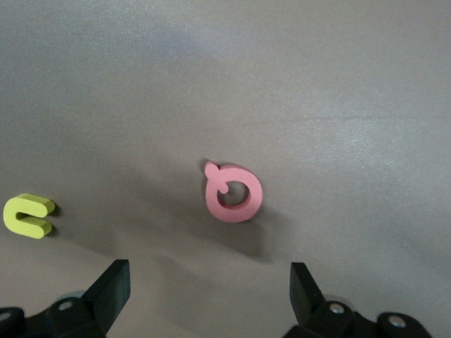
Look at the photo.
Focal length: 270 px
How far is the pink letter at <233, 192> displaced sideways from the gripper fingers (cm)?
right 1.4 cm

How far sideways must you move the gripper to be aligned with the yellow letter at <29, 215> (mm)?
left 110 mm

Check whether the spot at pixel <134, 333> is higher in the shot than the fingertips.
no

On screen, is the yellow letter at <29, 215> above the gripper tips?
yes

